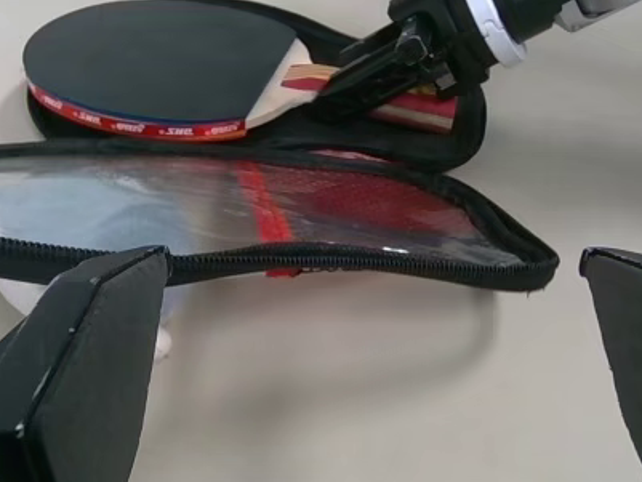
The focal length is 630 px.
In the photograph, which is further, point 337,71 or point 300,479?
point 337,71

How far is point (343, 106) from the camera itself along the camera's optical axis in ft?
1.09

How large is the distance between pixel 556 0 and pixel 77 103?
23.6 cm

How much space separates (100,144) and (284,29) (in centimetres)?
15.2

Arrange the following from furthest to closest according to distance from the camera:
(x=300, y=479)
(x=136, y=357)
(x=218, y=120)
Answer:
(x=218, y=120), (x=300, y=479), (x=136, y=357)

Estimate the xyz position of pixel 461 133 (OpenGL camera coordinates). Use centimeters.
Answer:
(7.5, 5.8, -33.6)

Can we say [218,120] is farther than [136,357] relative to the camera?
Yes

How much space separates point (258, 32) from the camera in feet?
1.26

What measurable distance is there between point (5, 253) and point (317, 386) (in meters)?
0.13

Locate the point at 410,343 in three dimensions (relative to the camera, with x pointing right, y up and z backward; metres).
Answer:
(0.037, -0.042, -0.263)

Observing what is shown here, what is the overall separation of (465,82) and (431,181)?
0.06 m

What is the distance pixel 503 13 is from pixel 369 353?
0.537 feet

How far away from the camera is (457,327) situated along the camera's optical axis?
0.882 ft

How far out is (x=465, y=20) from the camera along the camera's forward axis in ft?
0.94

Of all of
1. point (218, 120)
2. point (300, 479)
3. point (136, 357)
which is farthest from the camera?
point (218, 120)

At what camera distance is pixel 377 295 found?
11.07 inches

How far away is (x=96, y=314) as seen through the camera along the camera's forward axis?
2.84 inches

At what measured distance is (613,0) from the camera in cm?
27.9

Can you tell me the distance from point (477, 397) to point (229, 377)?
0.10m

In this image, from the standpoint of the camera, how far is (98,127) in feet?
1.04

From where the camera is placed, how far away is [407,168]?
1.063ft

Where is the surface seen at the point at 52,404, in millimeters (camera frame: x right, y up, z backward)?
(-26, -16, -62)

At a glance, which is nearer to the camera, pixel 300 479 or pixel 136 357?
pixel 136 357
